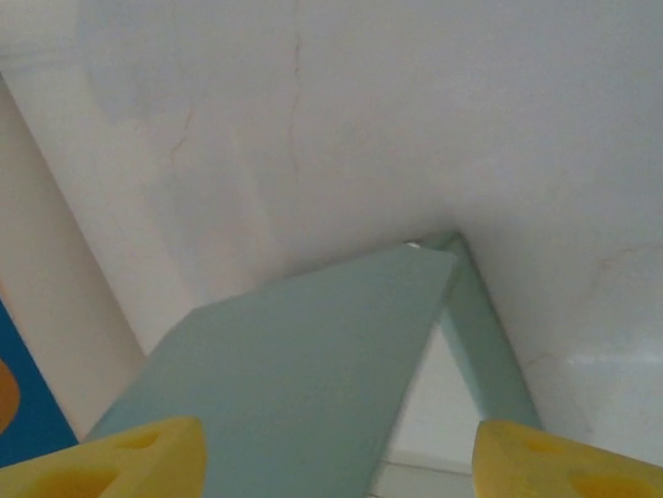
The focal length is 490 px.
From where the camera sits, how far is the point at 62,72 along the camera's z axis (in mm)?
501

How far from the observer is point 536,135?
0.167 meters

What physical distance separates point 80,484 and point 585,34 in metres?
0.167

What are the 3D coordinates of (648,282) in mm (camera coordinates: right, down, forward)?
(104, 11, 158)

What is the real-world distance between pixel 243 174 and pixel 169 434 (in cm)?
25.2

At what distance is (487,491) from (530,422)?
0.463 feet

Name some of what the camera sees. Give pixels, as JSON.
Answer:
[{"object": "mint-green panel", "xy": [311, 378]}]

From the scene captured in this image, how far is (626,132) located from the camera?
0.147m

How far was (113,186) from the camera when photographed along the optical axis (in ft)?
1.715

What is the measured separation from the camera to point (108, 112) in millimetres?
449

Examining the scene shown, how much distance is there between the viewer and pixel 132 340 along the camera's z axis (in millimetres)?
767

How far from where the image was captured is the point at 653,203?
0.487 ft

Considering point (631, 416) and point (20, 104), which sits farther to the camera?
point (20, 104)

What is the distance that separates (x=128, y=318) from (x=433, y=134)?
647 millimetres

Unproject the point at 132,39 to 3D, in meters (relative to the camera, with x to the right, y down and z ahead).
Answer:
(-0.145, -0.153, 0.359)

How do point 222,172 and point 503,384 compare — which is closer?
point 503,384

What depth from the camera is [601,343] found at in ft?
0.584

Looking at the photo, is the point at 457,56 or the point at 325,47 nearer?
the point at 457,56
